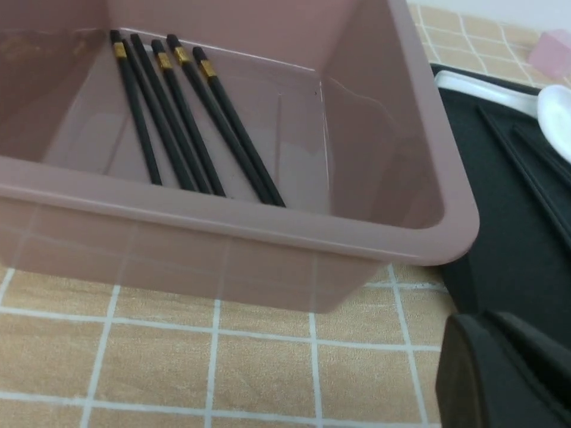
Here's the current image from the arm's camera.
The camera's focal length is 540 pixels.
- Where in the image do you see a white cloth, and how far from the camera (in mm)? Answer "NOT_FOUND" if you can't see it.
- NOT_FOUND
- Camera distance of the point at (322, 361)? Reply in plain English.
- The distance from the camera to the point at (322, 361) is 254 mm.
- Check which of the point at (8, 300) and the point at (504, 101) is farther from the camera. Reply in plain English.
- As for the point at (8, 300) and the point at (504, 101), the farther away is the point at (504, 101).
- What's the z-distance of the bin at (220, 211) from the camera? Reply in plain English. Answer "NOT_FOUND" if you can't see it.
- The camera is separated from the bin at (220, 211) by 184 mm.
